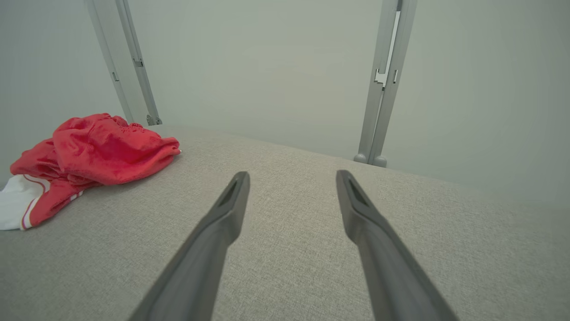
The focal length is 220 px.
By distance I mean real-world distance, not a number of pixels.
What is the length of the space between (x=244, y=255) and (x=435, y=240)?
21.4 cm

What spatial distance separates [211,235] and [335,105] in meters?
0.64

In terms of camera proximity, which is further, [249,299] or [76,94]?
[76,94]

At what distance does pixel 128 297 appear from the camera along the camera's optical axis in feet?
0.65

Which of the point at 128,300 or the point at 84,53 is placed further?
the point at 84,53

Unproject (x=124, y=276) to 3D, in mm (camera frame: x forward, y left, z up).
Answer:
(216, 163, -118)

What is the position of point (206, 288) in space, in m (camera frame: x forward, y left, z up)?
(0.060, 0.022, -0.036)

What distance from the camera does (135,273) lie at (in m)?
0.22

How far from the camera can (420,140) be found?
607mm

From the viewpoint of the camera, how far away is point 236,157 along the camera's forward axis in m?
0.42

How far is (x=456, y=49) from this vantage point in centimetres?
48.7

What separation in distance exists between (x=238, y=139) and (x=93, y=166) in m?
0.27

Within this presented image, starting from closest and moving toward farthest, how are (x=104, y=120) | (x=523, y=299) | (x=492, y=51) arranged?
(x=523, y=299), (x=104, y=120), (x=492, y=51)

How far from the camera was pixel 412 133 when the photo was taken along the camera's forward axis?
60.9 cm

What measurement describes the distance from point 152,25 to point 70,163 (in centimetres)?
75.5

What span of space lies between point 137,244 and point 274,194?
0.573 feet

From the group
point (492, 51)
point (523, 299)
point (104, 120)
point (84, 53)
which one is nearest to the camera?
point (523, 299)

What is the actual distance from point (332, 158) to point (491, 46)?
0.43 meters

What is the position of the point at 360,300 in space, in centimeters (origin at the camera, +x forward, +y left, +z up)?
(19.1, -6.6, -12.4)

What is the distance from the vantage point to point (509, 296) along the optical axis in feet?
0.62

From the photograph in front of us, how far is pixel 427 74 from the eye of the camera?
533mm

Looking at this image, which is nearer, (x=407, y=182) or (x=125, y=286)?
(x=125, y=286)

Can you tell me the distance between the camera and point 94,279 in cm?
21.5
